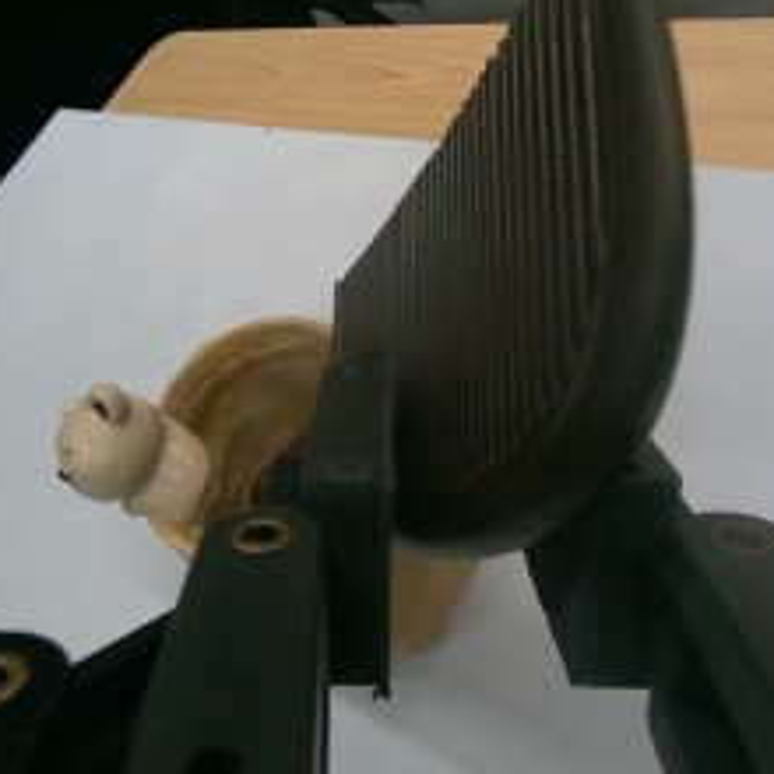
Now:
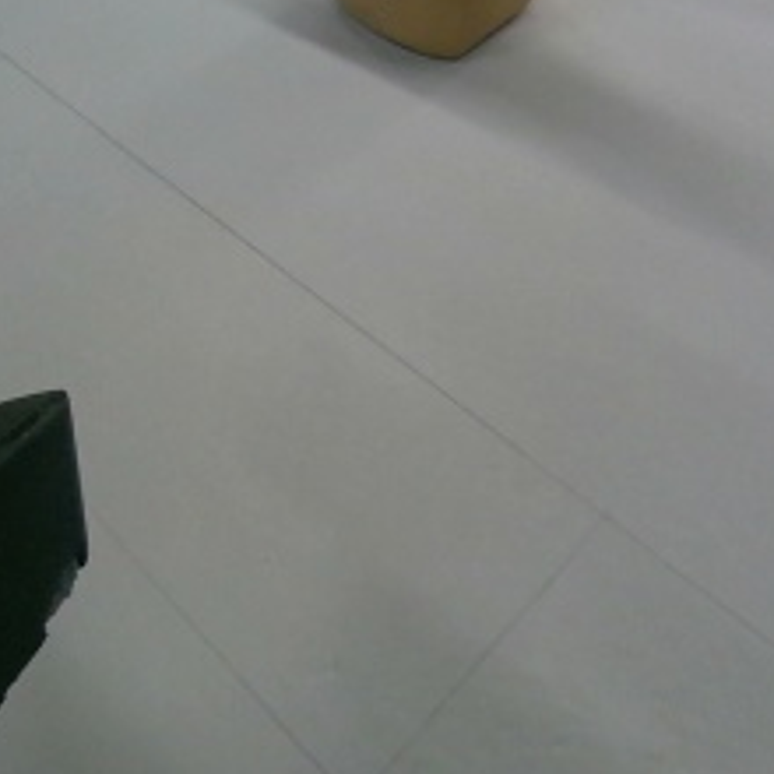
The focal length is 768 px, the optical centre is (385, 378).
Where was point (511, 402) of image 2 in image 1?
out of view
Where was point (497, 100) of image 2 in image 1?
[490, 713]
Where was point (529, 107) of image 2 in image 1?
[534, 720]
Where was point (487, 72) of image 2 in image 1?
[465, 660]
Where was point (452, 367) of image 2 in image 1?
out of view
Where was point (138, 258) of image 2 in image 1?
out of view
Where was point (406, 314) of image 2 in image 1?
out of view
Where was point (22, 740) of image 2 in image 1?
out of view
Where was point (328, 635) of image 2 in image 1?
out of view
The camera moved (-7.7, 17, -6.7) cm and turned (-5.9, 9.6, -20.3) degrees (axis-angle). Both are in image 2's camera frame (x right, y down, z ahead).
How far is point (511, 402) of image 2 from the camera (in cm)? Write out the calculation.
Same point in image 1: out of view, so can't triangulate
Depth by eye ≈ 21.8 cm
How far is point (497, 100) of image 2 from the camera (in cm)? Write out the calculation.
Same point in image 1: (490, 713)
Lens distortion: small
With the camera's turn undone = (490, 713) rotated by (5.9, -9.6, 20.3) degrees = (257, 618)
Shift in y = 618 - 100 = 518 px
Pixels from centre = 618 - 378 = 240 px
Depth = (focal length * move down - pixels from centre * move ahead) / shift = (768 * 17 - 240 * (-6.7)) / 518 = (13056 - (-1608)) / 518 = 14664 / 518 = 28.3 cm
